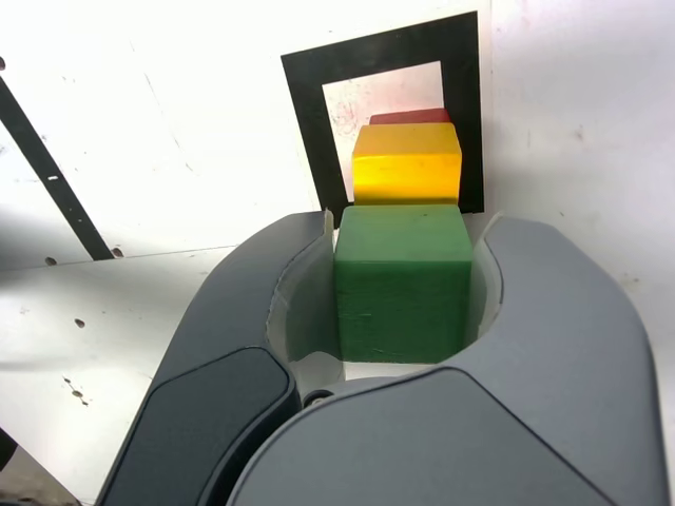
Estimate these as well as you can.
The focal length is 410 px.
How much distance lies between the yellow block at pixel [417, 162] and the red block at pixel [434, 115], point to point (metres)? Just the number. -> 0.074
